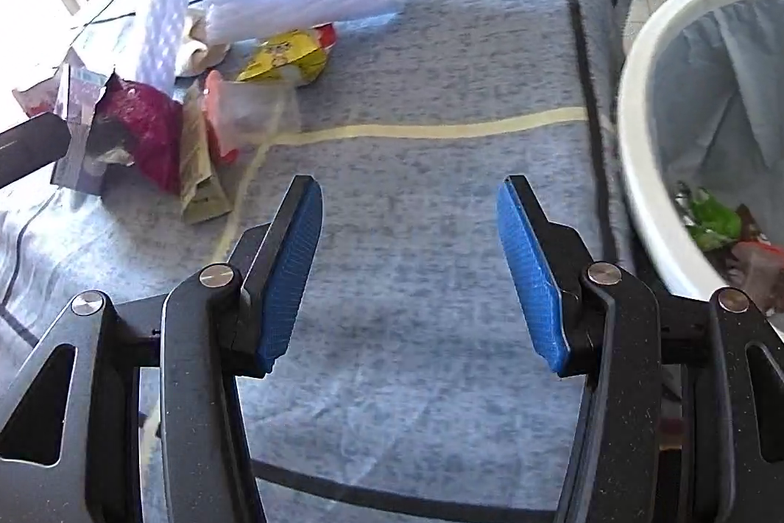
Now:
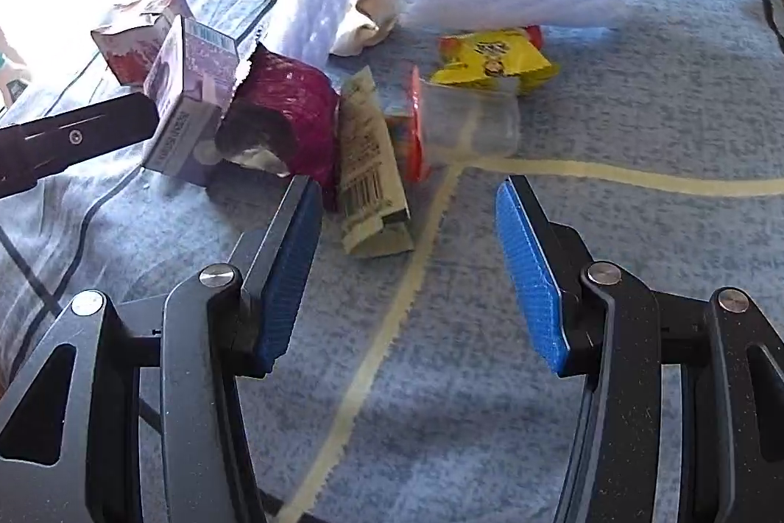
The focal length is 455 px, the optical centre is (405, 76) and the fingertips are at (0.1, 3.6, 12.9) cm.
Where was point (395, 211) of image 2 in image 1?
[202, 180]
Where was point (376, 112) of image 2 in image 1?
[199, 112]
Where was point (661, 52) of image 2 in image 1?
[436, 24]
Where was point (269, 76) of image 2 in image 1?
[117, 96]
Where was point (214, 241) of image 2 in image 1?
[104, 233]
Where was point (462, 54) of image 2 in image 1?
[258, 56]
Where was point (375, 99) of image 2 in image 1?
[199, 103]
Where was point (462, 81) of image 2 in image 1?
[252, 76]
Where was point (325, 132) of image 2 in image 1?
[162, 132]
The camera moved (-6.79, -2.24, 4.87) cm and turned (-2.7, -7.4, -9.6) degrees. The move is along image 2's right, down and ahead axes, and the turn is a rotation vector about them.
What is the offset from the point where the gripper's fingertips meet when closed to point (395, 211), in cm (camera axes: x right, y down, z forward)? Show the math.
Same point in image 1: (202, 180)
Lens distortion: too large to triangulate
Depth ≈ 15.0 cm
Right of the camera ≈ -0.3 cm
Down from the camera ≈ 4.6 cm
Offset = (right, down, depth) - fingertips = (-0.3, 4.6, 15.0) - (0.1, 3.6, 12.9) = (-0.4, 1.0, 2.1) cm
Between the fingers? no
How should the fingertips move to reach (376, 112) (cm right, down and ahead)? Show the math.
Same point in image 1: (199, 112)
Lens distortion: too large to triangulate
Depth ≈ 18.4 cm
Right of the camera = (x - centre x) * depth / focal length = (376 - 405) * 18.4 / 455 = -1.2 cm
Down from the camera = (y - centre y) * depth / focal length = (112 - 76) * 18.4 / 455 = 1.5 cm
Offset = (right, down, depth) - fingertips = (-1.2, 1.5, 18.4) - (0.1, 3.6, 12.9) = (-1.3, -2.1, 5.5) cm
Between the fingers? no
